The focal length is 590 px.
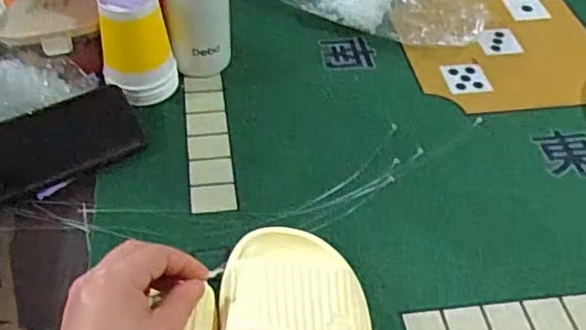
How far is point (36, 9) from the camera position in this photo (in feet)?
1.872

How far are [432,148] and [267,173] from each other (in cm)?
15.7

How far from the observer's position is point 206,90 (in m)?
0.603

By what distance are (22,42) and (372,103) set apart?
1.127 feet

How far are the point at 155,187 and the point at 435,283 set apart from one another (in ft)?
0.800

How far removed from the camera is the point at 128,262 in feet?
1.135

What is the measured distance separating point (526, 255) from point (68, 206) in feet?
1.257

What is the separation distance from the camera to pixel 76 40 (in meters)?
0.555

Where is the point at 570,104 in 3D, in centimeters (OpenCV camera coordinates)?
(27.7, -6.1, 60.6)

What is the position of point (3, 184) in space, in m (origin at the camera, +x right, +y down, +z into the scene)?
(-0.249, 0.017, 0.490)

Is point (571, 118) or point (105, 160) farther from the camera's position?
point (571, 118)

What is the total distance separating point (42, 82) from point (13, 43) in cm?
4.8

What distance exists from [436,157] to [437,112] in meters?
0.061

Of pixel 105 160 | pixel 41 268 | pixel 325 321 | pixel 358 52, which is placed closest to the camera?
pixel 325 321

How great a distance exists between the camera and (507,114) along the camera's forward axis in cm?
59.0

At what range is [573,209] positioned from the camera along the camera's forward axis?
1.706 ft

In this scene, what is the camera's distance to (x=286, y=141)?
558 millimetres

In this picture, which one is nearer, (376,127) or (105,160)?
(105,160)

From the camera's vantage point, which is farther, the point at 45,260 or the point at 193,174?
the point at 193,174

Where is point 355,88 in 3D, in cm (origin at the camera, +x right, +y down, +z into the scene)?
(6.5, -7.9, 61.3)

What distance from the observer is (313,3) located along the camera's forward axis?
2.223 feet

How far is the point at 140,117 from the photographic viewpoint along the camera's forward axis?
0.556 m

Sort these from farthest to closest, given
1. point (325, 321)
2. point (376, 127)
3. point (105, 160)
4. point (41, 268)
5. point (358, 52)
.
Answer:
point (358, 52)
point (376, 127)
point (105, 160)
point (41, 268)
point (325, 321)
